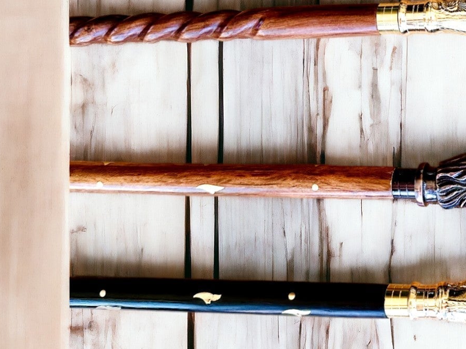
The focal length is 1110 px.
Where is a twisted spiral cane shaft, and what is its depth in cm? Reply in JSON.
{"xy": [223, 24], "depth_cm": 90.3}
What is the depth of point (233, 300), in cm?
89.0
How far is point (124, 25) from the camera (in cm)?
93.2
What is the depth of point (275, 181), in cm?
87.9
